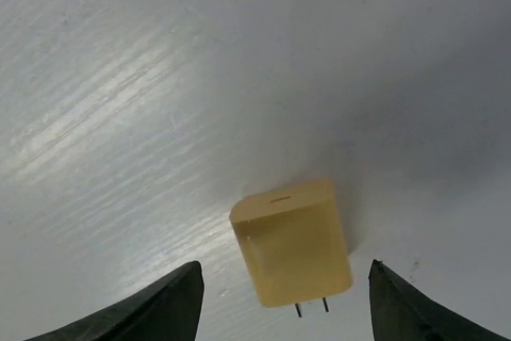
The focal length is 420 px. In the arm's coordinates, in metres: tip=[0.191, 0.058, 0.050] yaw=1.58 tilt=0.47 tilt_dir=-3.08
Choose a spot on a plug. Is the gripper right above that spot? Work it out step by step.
Plug: pixel (291, 243)
Where the gripper would land: (287, 254)
Offset right in the image ≈ 0.001 m
Offset up in the image ≈ 0.004 m
Image right, in the arm's axes = (cos(yaw), sin(yaw)) = (cos(1.58), sin(1.58)) = (-0.009, 1.000)
Image up, in the arm's axes = (-sin(yaw), cos(yaw)) = (-1.000, -0.009)
Move = offset right × image right + offset up × image up = 0.001 × (-0.009, 1.000) + 0.004 × (-1.000, -0.009) = (-0.004, 0.001) m
Goal = tip + move = (0.191, 0.058) + (-0.004, 0.001) = (0.187, 0.059) m
Length of the move = √((-0.004)² + 0.001²) = 0.004 m
Lined up (within 0.02 m)? 0.004 < 0.02, so yes
